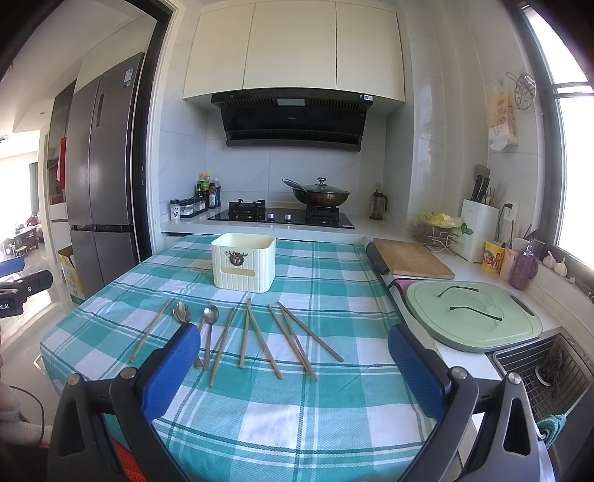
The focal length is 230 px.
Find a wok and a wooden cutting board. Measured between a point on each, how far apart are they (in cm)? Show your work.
Wok: pixel (320, 194), depth ~ 112.4 cm
Wooden cutting board: pixel (405, 258), depth ~ 67.3 cm
Difference across the image ~ 38.9 cm
Depth difference = 112.4 - 67.3 = 45.1 cm
Straight-line distance = sqrt(difference across the image**2 + depth difference**2) = sqrt(38.9**2 + 45.1**2) = 59.6 cm
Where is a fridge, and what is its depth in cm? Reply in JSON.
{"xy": [102, 235], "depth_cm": 106.5}
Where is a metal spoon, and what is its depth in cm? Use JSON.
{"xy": [211, 312], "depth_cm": 47.5}
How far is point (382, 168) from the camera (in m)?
1.40
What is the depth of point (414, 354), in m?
0.08
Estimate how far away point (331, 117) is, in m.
1.16
